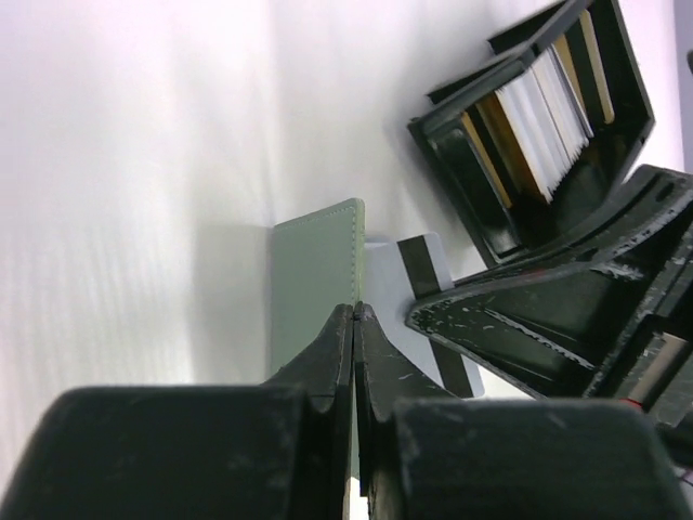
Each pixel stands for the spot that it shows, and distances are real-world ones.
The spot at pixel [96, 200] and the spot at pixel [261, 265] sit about 8 centimeters from each other.
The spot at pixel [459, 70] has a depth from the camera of 31 centimeters.
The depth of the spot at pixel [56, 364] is 16 centimeters.
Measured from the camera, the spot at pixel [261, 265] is 21 centimeters away.
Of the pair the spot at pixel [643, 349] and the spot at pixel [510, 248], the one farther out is the spot at pixel [510, 248].
